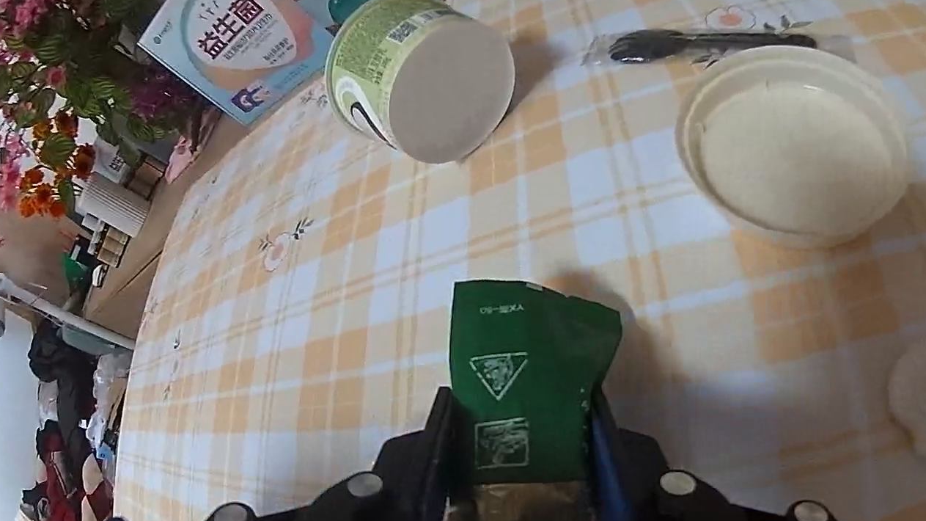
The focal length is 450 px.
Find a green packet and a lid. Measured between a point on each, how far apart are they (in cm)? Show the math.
Green packet: pixel (533, 350), depth ≈ 11.7 cm
Lid: pixel (794, 138), depth ≈ 14.3 cm
Gap across the image ≈ 12.6 cm
Depth gap = 14.3 − 11.7 = 2.6 cm
Total distance = √(gap across the image² + depth gap²) = √(12.6² + 2.6²) = 12.9 cm
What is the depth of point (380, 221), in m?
0.233
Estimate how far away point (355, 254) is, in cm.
23.3
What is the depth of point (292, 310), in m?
0.242
